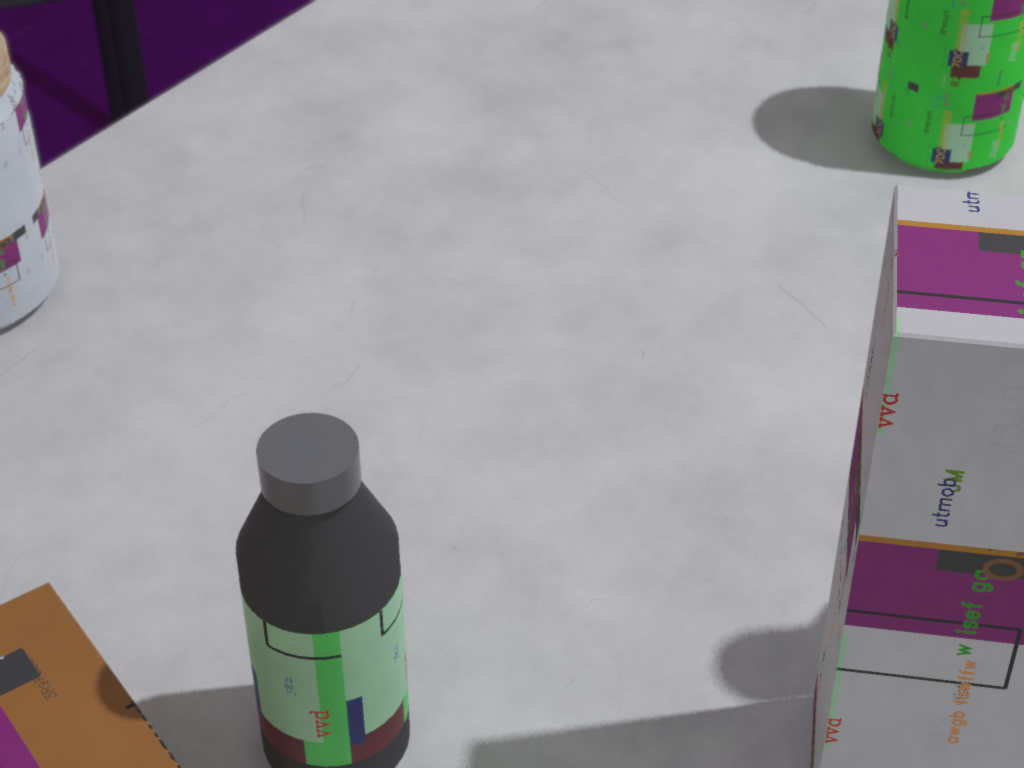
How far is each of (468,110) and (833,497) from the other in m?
0.300

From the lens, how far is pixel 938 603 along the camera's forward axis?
20.96 inches

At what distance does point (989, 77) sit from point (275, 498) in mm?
438

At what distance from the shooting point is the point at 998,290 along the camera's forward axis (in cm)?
48.5

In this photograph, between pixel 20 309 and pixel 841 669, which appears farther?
pixel 20 309

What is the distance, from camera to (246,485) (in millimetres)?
740

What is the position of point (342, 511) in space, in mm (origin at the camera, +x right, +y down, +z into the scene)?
(-50, 37, 566)

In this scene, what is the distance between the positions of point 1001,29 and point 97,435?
421 millimetres

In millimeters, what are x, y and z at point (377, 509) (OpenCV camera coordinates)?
(-41, 38, 582)

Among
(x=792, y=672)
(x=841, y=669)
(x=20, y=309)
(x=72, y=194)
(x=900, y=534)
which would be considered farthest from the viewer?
(x=72, y=194)

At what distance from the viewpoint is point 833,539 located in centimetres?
71.8

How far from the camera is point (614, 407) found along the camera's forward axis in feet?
2.535

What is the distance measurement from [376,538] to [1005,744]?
195 millimetres

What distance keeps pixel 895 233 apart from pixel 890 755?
0.554 feet

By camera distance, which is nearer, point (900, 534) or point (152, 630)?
point (900, 534)

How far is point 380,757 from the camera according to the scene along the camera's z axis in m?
0.630

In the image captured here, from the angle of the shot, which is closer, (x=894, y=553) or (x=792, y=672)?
(x=894, y=553)

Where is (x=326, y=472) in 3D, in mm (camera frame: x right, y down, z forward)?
(-53, 25, 555)

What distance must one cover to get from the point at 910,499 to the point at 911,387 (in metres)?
0.039

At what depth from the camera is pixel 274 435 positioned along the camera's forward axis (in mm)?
566

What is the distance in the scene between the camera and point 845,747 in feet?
1.901

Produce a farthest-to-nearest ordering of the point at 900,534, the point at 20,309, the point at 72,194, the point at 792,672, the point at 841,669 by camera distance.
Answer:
the point at 72,194
the point at 20,309
the point at 792,672
the point at 841,669
the point at 900,534

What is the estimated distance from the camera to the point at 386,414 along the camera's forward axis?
0.770m
